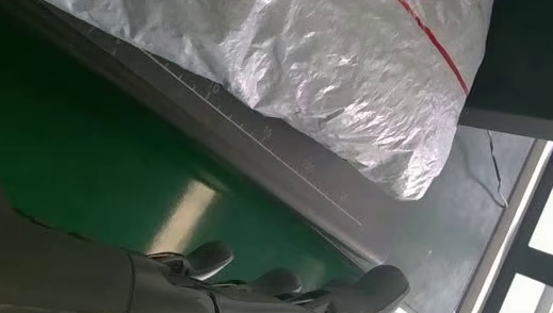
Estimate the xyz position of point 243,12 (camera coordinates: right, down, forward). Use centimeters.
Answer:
(-1.4, -6.1, 19.5)

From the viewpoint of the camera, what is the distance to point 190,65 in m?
0.21

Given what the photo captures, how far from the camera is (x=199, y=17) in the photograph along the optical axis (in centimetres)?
19.2

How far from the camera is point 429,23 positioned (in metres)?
0.26

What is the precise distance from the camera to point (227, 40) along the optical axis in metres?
0.20

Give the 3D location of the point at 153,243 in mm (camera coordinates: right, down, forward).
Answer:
(-76, 54, 283)

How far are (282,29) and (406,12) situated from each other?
0.255ft

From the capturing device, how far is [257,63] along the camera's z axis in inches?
8.36

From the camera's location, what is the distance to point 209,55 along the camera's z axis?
0.20 metres

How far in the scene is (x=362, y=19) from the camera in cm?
22.3

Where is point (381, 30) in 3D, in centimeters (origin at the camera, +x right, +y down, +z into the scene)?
(5.3, -6.4, 23.2)

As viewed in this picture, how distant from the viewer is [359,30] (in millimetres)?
224

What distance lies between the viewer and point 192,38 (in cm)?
19.7
